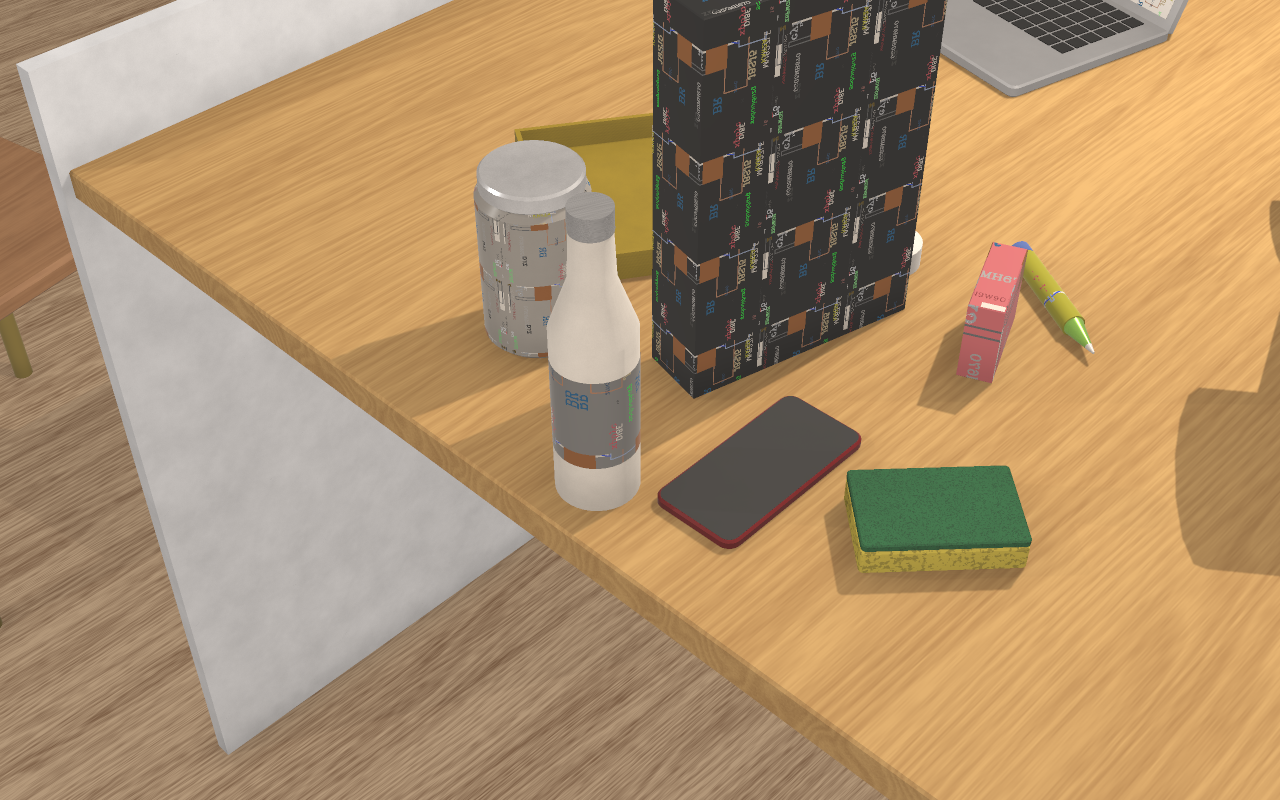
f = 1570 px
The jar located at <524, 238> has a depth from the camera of 111.5 centimeters.
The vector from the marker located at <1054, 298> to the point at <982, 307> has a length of 11.8 centimeters.
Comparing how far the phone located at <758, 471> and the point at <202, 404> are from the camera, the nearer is the phone located at <758, 471>.
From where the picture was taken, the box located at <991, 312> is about 113.2 centimeters away.
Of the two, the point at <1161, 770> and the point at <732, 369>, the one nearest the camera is the point at <1161, 770>.
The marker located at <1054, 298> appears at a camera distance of 122.2 centimeters.
